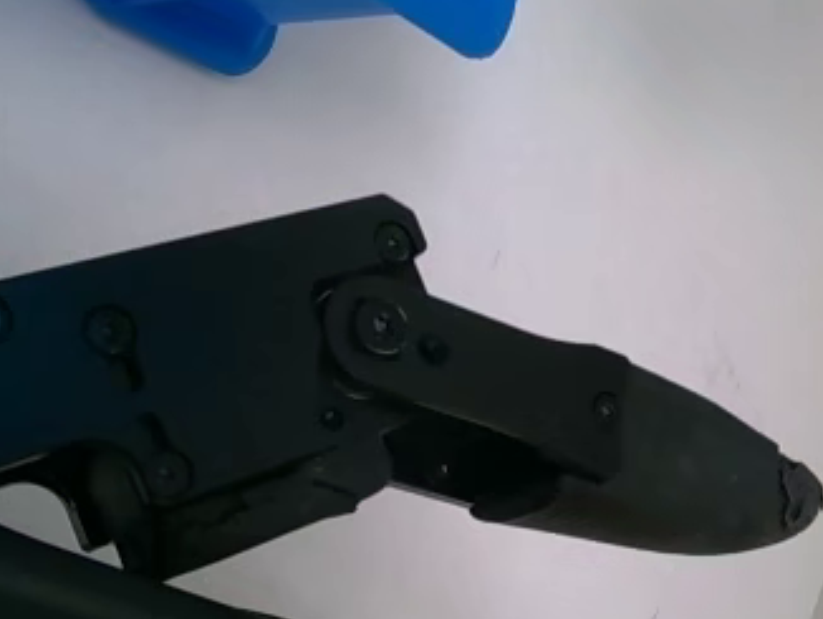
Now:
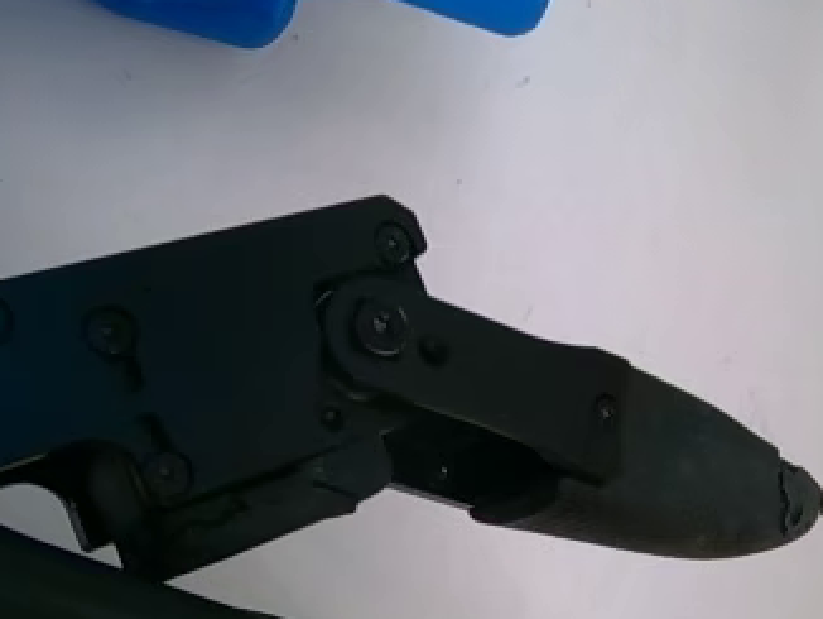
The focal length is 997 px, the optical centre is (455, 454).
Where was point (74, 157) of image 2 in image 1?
[59, 131]
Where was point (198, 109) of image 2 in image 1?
[177, 87]
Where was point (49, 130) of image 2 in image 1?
[35, 104]
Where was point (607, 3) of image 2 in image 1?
out of view
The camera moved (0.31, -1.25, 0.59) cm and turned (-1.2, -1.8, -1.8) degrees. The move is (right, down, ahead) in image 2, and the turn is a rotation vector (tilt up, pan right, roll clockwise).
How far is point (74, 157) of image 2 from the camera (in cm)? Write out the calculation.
In image 1: (59, 131)
Lens distortion: small
Corrected for the turn = (59, 131) rotated by (1.2, 1.8, 1.8) degrees = (103, 100)
Shift in y = 100 - 157 = -57 px
Pixels from centre = 100 - 454 = -354 px
Depth = (focal length · move down - pixels from centre · move ahead) / shift = (997 · (-1.25) - (-354) · 0.59) / (-57) = (-1246.25 - (-208.86)) / (-57) = -1037.39 / (-57) = 18.2 cm
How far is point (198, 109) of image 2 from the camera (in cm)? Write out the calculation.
In image 1: (177, 87)
Lens distortion: small
Corrected for the turn = (177, 87) rotated by (1.2, 1.8, 1.8) degrees = (220, 58)
Shift in y = 58 - 109 = -51 px
Pixels from centre = 58 - 454 = -396 px
Depth = (focal length · move down - pixels from centre · move ahead) / shift = (997 · (-1.25) - (-396) · 0.59) / (-51) = (-1246.25 - (-233.64)) / (-51) = -1012.61 / (-51) = 19.9 cm
